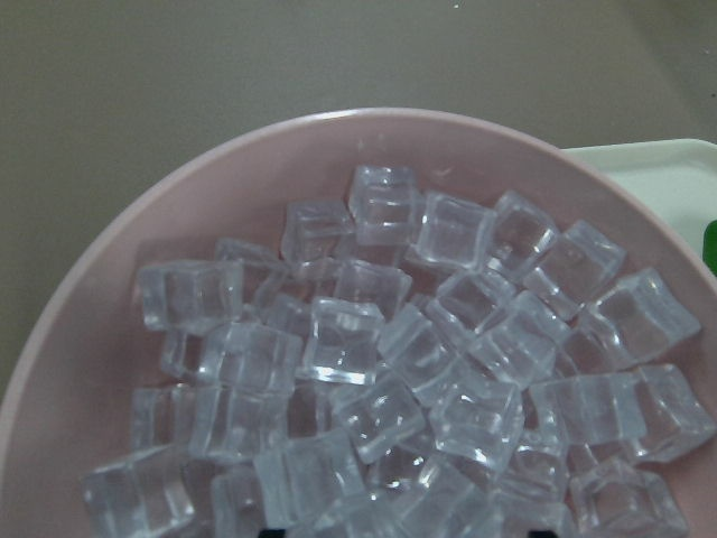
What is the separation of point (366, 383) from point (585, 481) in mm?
75

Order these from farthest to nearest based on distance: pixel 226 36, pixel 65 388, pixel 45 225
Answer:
pixel 226 36 > pixel 45 225 > pixel 65 388

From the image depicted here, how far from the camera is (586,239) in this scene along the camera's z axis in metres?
0.174

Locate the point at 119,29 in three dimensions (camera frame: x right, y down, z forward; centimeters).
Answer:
(-14.7, -14.6, 31.7)

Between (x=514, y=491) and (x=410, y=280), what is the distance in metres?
0.074

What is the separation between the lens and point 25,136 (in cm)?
27.4

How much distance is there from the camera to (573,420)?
0.165m

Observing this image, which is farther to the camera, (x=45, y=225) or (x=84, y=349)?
(x=45, y=225)

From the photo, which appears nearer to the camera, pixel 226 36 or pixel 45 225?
pixel 45 225

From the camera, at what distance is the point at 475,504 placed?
154 millimetres

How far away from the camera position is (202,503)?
6.01 inches

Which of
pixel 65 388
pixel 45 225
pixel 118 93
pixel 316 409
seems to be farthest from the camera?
pixel 118 93

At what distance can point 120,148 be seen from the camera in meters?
0.277

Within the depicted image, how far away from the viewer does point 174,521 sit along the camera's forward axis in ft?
0.478

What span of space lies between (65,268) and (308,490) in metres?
0.166

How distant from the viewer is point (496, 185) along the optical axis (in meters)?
0.185

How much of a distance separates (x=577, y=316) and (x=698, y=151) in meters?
0.205

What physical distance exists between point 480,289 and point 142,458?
0.116 m

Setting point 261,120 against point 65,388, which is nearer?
point 65,388

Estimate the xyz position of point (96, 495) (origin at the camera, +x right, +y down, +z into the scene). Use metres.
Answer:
(-0.073, 0.063, 0.143)

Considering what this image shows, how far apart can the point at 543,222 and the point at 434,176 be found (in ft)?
0.137

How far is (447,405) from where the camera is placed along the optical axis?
0.544 feet

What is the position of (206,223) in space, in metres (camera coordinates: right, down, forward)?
(-0.051, -0.014, 0.171)
